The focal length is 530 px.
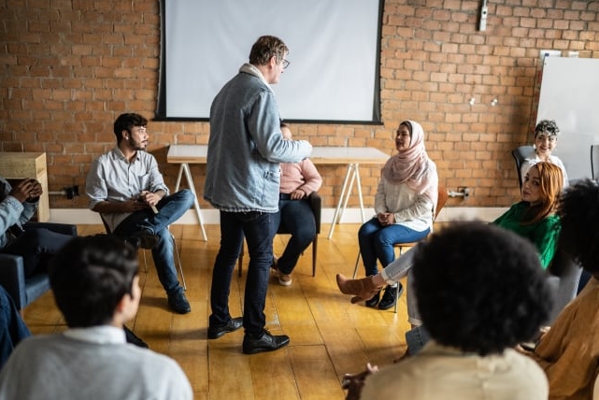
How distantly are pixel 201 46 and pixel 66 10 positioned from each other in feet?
3.53

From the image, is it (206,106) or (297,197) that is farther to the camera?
(206,106)

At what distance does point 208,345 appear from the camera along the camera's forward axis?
269 cm

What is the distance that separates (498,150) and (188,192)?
3.13 meters

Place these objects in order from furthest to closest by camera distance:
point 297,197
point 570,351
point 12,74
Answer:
1. point 12,74
2. point 297,197
3. point 570,351

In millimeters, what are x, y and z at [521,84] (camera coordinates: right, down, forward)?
(2063, -1071, 4934)

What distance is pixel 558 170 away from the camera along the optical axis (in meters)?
2.46

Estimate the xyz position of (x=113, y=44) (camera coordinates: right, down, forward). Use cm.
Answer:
(-151, -127, 434)

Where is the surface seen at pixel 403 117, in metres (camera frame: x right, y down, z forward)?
(0.94, -0.75, 4.84)

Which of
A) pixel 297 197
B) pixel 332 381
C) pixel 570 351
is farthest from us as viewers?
pixel 297 197

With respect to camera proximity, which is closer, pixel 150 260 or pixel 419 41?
pixel 150 260

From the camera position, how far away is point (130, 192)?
3208 millimetres

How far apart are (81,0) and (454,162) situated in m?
3.51

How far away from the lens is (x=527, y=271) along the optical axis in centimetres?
95

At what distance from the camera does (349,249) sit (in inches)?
170

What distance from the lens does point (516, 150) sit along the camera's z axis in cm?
418

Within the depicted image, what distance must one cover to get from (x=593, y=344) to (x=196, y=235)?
3507 mm

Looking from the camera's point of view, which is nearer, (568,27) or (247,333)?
(247,333)

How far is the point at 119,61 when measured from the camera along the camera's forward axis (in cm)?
437

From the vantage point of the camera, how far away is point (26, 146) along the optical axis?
4425 mm

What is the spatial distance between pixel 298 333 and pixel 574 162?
3382 millimetres

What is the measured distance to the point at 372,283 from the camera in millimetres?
2597

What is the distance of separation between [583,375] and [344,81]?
11.7 ft
